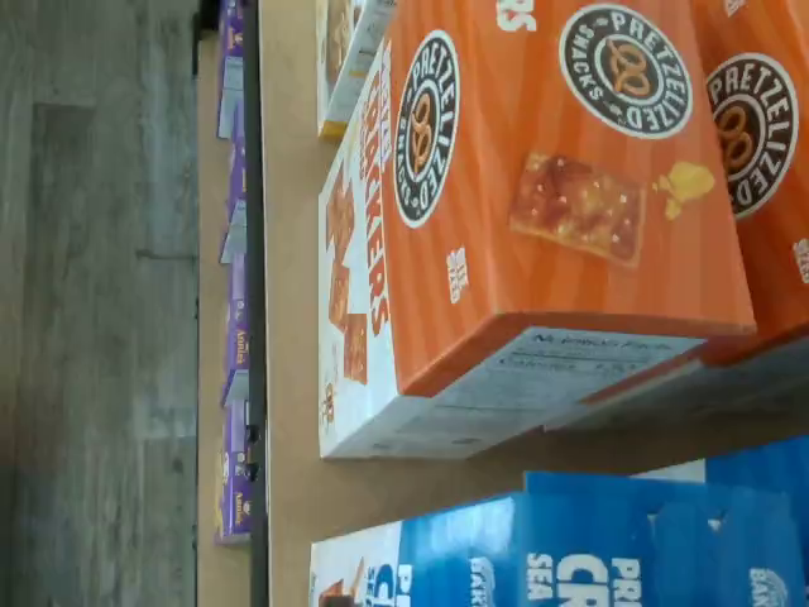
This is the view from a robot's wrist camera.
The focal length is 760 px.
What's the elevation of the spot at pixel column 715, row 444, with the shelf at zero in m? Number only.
0.000
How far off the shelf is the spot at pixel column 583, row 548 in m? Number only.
0.214
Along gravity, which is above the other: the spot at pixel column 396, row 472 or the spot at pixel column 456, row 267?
spot at pixel column 456, row 267
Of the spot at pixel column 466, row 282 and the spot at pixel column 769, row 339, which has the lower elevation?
spot at pixel column 769, row 339
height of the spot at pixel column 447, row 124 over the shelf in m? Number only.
0.192
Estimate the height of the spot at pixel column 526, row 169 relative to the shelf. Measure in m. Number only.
0.211
